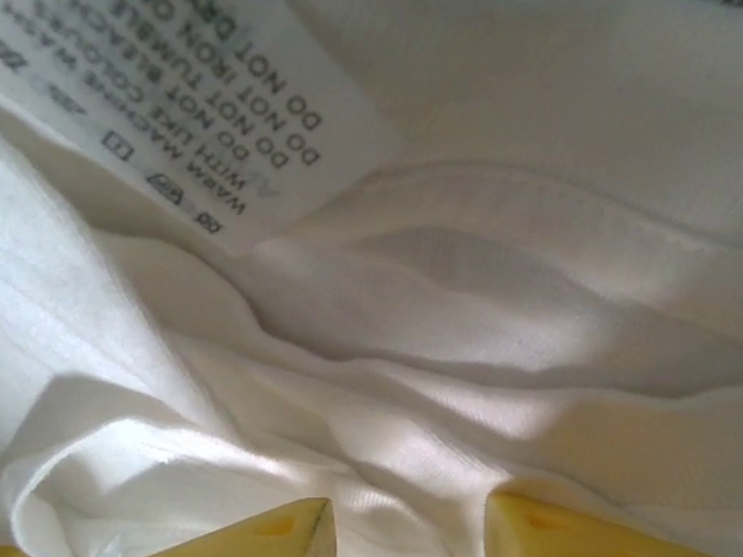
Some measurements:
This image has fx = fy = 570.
Right or left: which way to slide the gripper toward the shirt located at column 515, row 322?
Right.
What's the tool-frame vertical offset between the gripper's line and the shirt located at column 515, row 322?
4 centimetres up.
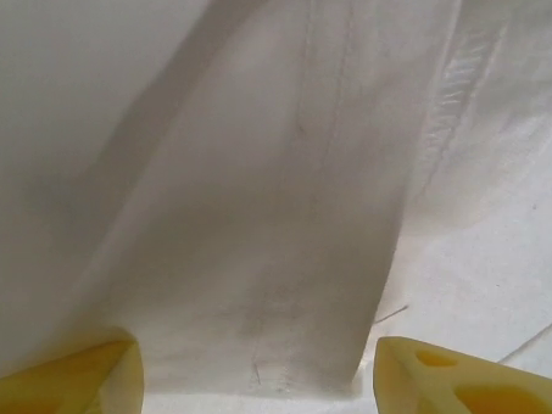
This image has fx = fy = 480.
What's the tool-frame vertical offset between the gripper's line and the shirt located at column 221, row 136?
4 centimetres up.
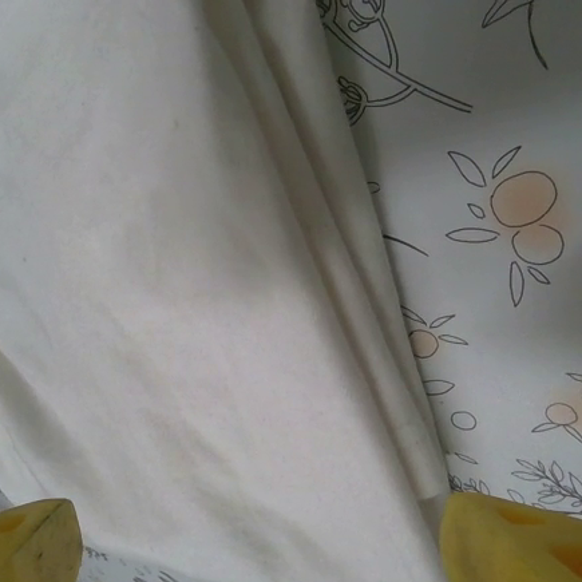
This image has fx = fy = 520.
What's the tool-frame vertical offset between the gripper's line and the cloth located at column 157, row 268?
2 centimetres up.
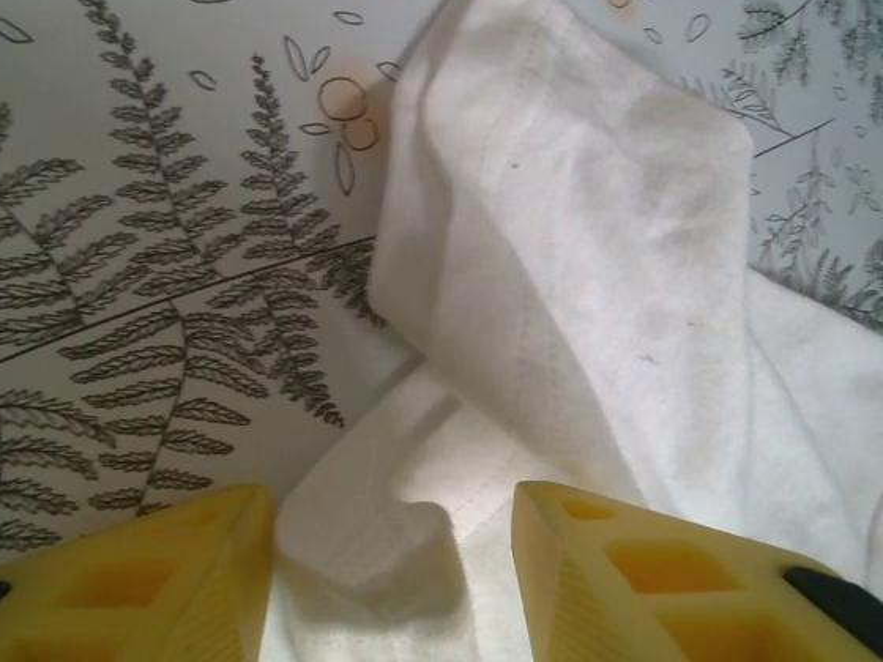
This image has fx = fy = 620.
What's the tool-frame vertical offset between the gripper's line and the fern-print cover located at column 65, row 252?
4 centimetres up.
